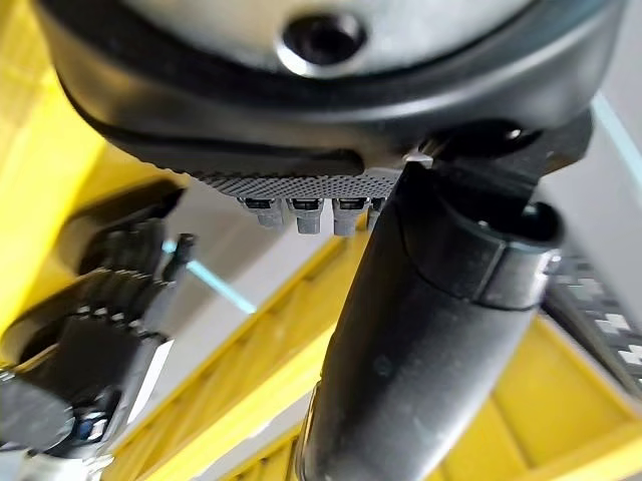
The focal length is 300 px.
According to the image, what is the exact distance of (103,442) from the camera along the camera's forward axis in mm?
253

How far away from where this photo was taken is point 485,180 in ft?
0.171

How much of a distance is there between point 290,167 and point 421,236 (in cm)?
3.0

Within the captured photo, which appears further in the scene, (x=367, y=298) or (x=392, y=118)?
(x=367, y=298)

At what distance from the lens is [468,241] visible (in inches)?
2.00

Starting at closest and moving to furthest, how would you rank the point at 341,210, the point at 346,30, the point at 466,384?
the point at 346,30
the point at 466,384
the point at 341,210

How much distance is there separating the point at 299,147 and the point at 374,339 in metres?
0.042

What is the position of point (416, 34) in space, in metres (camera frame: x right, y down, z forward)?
(0.010, -0.028, 0.038)

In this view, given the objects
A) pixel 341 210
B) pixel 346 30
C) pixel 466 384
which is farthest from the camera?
pixel 341 210

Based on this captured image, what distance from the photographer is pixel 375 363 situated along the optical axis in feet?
0.218

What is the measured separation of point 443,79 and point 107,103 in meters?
0.053

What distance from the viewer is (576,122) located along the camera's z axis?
48 mm

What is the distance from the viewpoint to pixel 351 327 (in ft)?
0.235

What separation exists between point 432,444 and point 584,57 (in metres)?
0.077

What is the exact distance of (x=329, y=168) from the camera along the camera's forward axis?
0.208 feet

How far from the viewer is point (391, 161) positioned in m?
0.061

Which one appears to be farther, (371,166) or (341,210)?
(341,210)

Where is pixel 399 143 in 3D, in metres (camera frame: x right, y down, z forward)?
(0.011, -0.020, 0.053)

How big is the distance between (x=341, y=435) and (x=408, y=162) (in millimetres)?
69

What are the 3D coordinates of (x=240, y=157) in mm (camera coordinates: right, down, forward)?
(-19, -19, 60)

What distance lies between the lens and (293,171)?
2.54 inches

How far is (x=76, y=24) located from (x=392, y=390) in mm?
81

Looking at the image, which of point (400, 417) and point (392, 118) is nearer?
point (392, 118)
